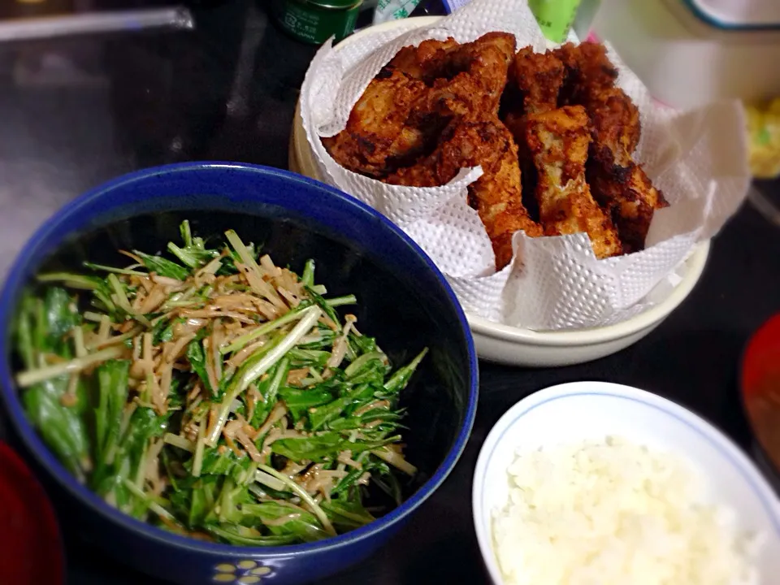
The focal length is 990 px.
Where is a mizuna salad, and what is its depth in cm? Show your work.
Location: (214, 394)
Edges: (19, 322), (415, 469)
Apparent span = √((415 − 19)² + (469 − 322)²) = 422 px
Actual span ≈ 15.8 cm
Depth = focal length × actual span ÷ apparent span = 990 × 15.8 ÷ 422 = 37.1 cm
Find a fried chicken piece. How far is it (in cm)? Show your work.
Location: (612, 143)
Edges: (582, 44), (643, 247)
Apparent span = √((643 − 582)² + (247 − 44)²) = 212 px
Actual span ≈ 10.2 cm
Depth = focal length × actual span ÷ apparent span = 990 × 10.2 ÷ 212 = 47.6 cm
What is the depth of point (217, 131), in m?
0.496
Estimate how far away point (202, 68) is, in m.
0.526
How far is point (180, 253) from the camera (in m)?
0.398
